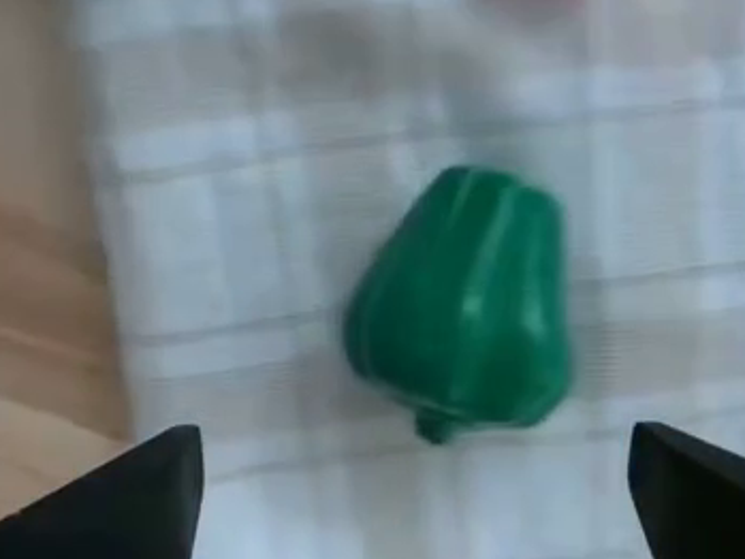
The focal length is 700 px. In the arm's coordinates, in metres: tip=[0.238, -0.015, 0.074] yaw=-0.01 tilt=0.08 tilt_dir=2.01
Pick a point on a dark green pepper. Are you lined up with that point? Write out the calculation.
Dark green pepper: at (457, 329)
Spot straight below the gripper: (415, 370)
Error right in the picture ~ 0.008 m
Error up in the picture ~ 0.009 m
Picture right, in the arm's axes = (cos(yaw), sin(yaw)) = (cos(-0.01), sin(-0.01)) = (1.000, -0.010)
Picture up, in the arm's axes = (-sin(yaw), cos(yaw)) = (0.010, 1.000)
Move = error right * picture right + error up * picture up = 0.008 * (1.000, -0.010) + 0.009 * (0.010, 1.000) = (0.008, 0.009) m
Target = tip + move = (0.238, -0.015) + (0.008, 0.009) = (0.246, -0.006) m
Distance to move = sqrt(0.008**2 + 0.009**2) = 0.012 m
Lined up (within 0.02 m)? 0.012 < 0.02, so yes
